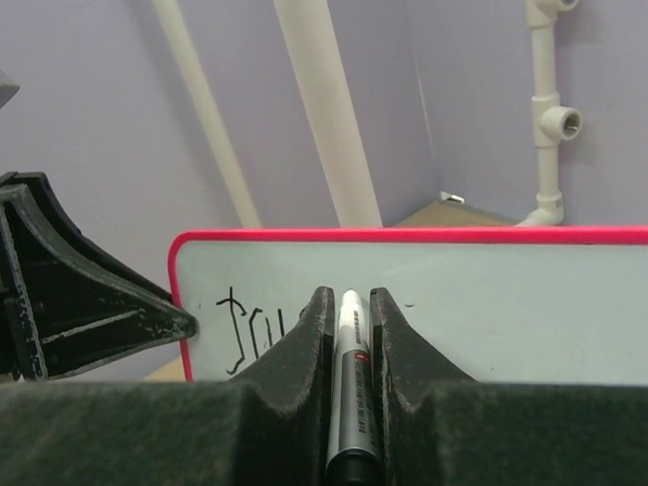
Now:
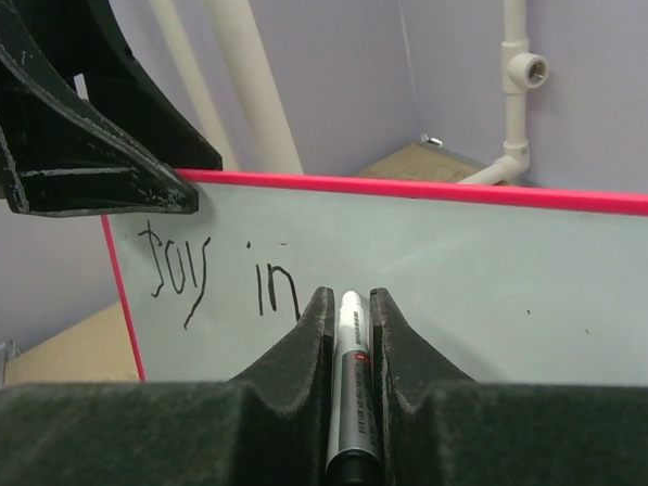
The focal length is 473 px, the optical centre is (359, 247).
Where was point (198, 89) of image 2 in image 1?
[227, 154]
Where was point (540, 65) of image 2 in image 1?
[574, 118]
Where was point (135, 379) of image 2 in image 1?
hidden
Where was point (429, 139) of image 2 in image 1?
[449, 196]
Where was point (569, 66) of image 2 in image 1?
[603, 117]
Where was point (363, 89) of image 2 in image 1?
[384, 150]
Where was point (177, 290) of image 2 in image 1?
hidden
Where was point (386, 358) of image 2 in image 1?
on the gripper
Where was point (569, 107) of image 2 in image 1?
[605, 157]
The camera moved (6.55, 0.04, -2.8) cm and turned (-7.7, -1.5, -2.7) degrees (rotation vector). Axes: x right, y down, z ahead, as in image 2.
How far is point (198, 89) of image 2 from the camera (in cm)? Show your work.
Same point in image 1: (227, 154)
Lens distortion: small
With the camera's turn undone = (227, 154) rotated by (7.7, 1.5, 2.7) degrees = (242, 81)
Parallax in x = 242 - 198 = 44 px
Pixels from centre = 242 - 359 = -117 px
Depth = (focal length * move right - pixels from centre * move ahead) / parallax = (473 * 6.55 - (-117) * (-2.8)) / 44 = (3098.15 - 327.6) / 44 = 2770.55 / 44 = 63.0 cm
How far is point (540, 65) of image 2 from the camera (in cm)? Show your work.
Same point in image 1: (574, 118)
Lens distortion: small
With the camera's turn undone = (574, 118) rotated by (7.7, 1.5, 2.7) degrees = (607, 56)
Parallax in x = 607 - 540 = 67 px
Pixels from centre = 607 - 359 = 248 px
Depth = (focal length * move right - pixels from centre * move ahead) / parallax = (473 * 6.55 - 248 * (-2.8)) / 67 = (3098.15 - (-694.4)) / 67 = 3792.55 / 67 = 56.6 cm
